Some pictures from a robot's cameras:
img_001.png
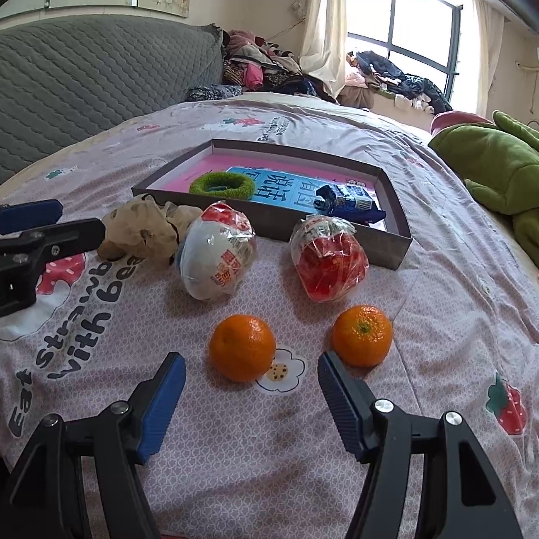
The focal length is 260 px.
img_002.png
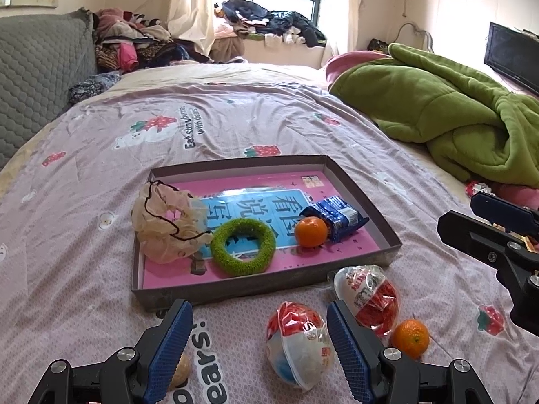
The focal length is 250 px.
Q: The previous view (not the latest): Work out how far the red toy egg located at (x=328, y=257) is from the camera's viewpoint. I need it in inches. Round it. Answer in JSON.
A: {"answer_in": 6}
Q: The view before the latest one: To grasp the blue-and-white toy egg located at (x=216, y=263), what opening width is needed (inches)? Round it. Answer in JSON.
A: {"answer_in": 2}
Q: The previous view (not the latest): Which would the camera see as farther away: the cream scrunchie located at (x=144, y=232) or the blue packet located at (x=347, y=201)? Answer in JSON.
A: {"answer": "blue packet"}
